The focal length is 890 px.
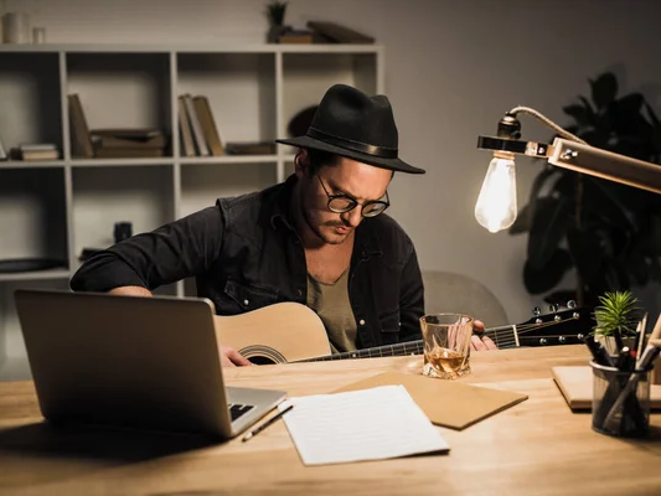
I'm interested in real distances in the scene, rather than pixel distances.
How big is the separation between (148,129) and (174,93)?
302 mm

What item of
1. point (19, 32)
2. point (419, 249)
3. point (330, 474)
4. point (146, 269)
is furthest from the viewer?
point (419, 249)

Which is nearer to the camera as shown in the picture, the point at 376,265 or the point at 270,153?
the point at 376,265

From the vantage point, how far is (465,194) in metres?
4.20

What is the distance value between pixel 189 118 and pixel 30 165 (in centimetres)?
65

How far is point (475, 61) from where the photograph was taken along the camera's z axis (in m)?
4.14

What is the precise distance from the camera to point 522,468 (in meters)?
1.22

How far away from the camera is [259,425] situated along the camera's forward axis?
138 cm

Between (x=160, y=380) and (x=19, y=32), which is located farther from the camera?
(x=19, y=32)

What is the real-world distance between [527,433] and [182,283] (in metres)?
2.55

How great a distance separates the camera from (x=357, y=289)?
2.46 m

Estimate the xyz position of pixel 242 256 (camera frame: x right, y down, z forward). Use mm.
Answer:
(-241, 22, 2452)

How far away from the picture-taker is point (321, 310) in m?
2.43

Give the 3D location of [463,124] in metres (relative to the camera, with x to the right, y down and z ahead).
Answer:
(0.62, -0.57, 4.15)

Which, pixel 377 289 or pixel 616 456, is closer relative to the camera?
pixel 616 456

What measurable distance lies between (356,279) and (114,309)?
48.9 inches

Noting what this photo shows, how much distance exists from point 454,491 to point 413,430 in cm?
20

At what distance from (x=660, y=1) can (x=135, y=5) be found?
2504 millimetres

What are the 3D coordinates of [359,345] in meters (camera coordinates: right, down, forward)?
(0.08, 0.27, 2.44)

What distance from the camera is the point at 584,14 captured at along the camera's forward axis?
424 cm

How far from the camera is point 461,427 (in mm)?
1364

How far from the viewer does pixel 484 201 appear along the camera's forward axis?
62.6 inches

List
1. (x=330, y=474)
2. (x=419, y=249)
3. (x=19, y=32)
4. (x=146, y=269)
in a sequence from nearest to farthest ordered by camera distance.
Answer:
(x=330, y=474)
(x=146, y=269)
(x=19, y=32)
(x=419, y=249)
